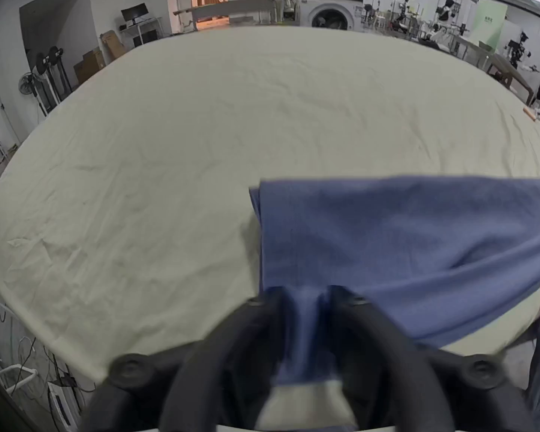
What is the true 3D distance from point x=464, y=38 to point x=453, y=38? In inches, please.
16.7
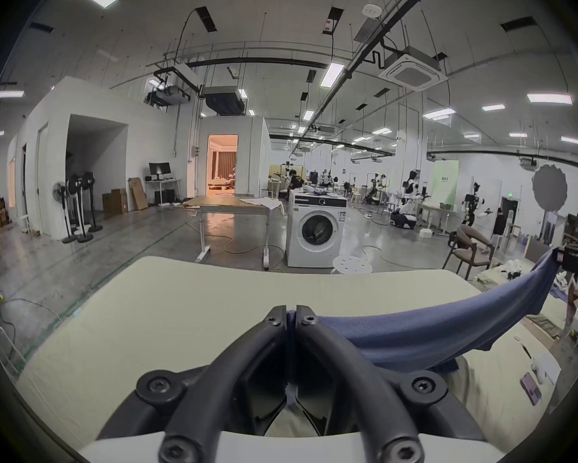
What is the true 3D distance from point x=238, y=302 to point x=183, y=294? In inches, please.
9.2
